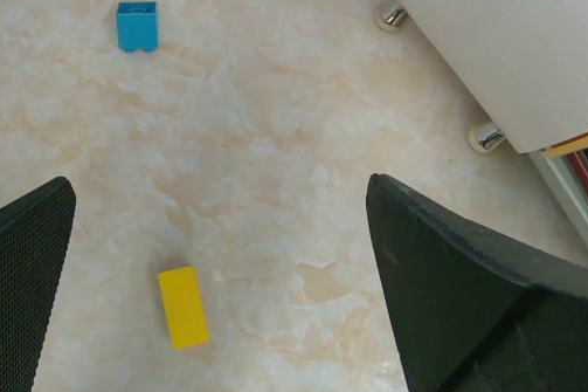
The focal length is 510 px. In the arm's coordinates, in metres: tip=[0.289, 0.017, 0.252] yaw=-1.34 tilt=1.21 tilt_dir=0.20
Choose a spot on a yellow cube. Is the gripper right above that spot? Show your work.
Yellow cube: at (179, 280)
Spot straight below the gripper: (194, 253)
Offset right in the picture ≈ -0.010 m
Offset up in the picture ≈ -0.020 m
Picture right, in the arm's axes = (cos(yaw), sin(yaw)) = (cos(-1.34), sin(-1.34)) = (0.229, -0.973)
Picture up, in the arm's axes = (-sin(yaw), cos(yaw)) = (0.973, 0.229)
Move = offset right × picture right + offset up × picture up = -0.010 × (0.229, -0.973) + (-0.020) × (0.973, 0.229) = (-0.022, 0.005) m
New position = tip + move = (0.289, 0.017) + (-0.022, 0.005) = (0.267, 0.022) m
Distance to move = √((-0.022)² + 0.005²) = 0.023 m
Lined up (within 0.02 m)? 0.023 ≥ 0.02, so no
